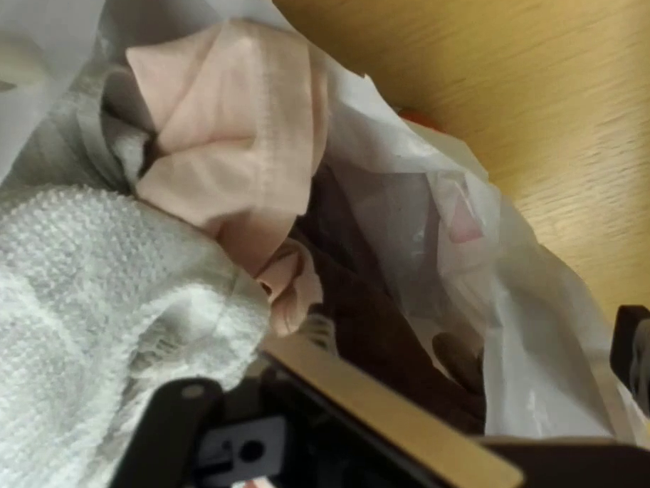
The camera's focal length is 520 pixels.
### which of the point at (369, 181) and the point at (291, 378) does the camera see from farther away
point at (369, 181)

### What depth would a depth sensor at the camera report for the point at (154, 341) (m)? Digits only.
0.189

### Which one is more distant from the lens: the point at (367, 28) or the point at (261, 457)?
point at (367, 28)

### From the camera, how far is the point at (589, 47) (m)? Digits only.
0.201

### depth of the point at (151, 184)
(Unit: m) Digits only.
0.207

